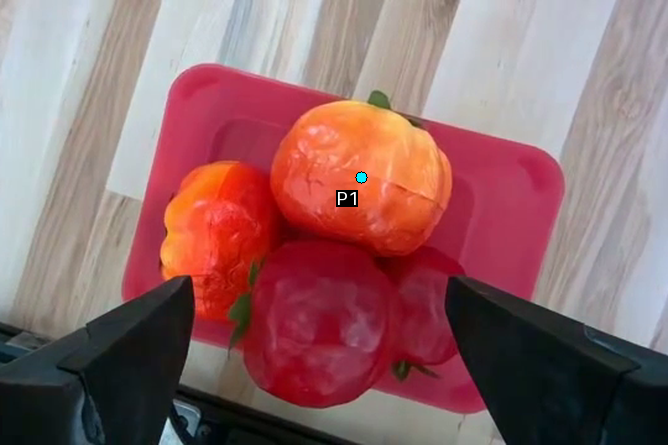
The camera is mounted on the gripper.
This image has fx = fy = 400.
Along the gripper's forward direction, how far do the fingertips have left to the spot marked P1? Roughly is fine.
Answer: 2 inches.
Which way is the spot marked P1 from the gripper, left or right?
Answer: Right.
